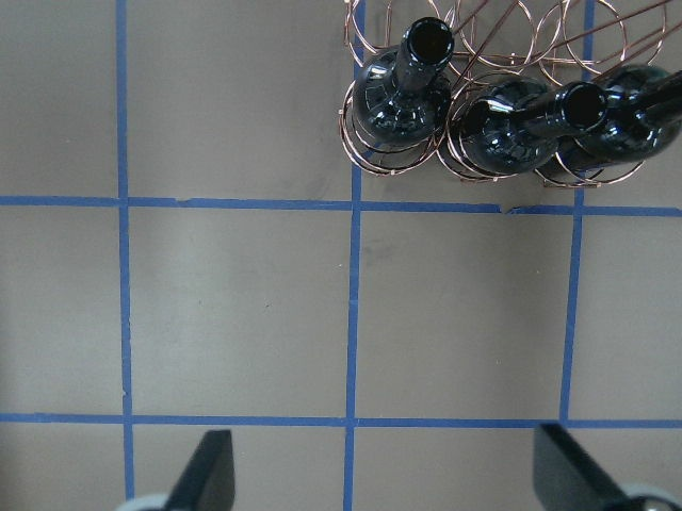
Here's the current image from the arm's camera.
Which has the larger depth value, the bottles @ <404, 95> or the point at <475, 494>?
The point at <475, 494> is further.
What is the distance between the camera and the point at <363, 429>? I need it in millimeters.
That's 546mm.
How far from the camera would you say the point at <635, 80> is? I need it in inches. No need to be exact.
Maybe 14in.
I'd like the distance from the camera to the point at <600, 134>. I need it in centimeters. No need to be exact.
I'd say 36cm.
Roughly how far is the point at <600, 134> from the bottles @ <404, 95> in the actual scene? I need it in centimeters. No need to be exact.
Looks like 15cm.
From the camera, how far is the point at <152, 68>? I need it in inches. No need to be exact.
20in from the camera.
